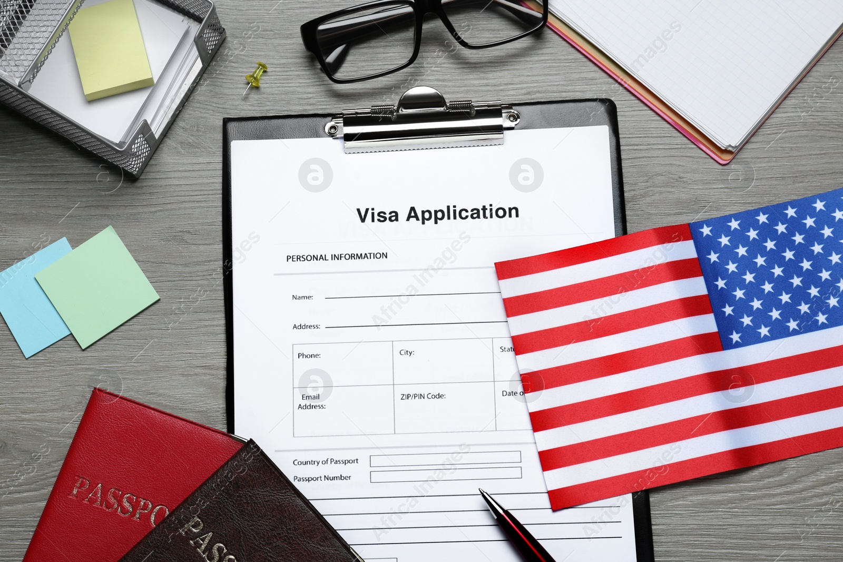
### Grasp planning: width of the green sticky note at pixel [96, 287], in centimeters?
About 5.0 centimeters.

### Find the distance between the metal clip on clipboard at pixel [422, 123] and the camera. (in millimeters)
About 349 millimeters.

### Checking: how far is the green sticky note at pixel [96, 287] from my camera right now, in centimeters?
About 34.7 centimeters.

